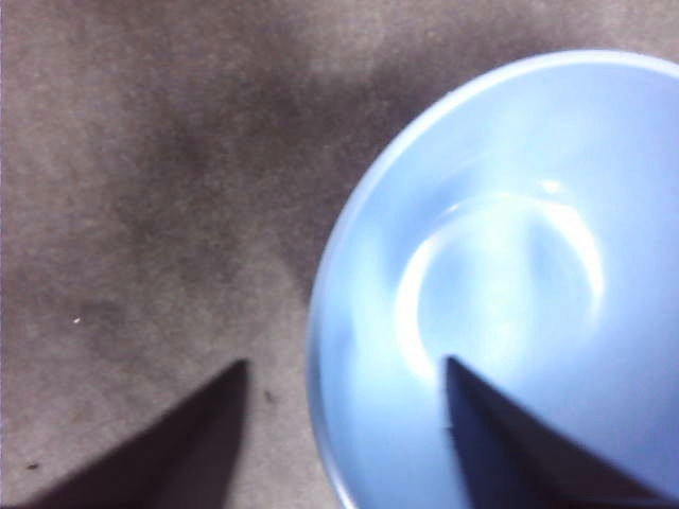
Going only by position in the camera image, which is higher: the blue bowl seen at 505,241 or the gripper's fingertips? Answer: In the camera image, the blue bowl seen at 505,241 appears higher than the gripper's fingertips.
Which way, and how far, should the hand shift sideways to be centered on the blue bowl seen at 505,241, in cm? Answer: Maybe 5.0 cm right.
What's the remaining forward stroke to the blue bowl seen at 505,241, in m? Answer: Roughly 0.043 m ahead of the tips.
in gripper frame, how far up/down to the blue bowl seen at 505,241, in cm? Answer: You'd move 2.1 cm up.
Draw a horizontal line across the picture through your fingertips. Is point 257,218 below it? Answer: No.
